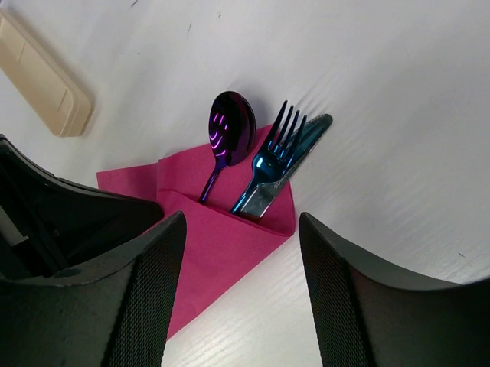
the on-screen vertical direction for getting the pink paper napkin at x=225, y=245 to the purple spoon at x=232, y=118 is up
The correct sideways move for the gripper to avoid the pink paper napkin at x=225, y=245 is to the right.
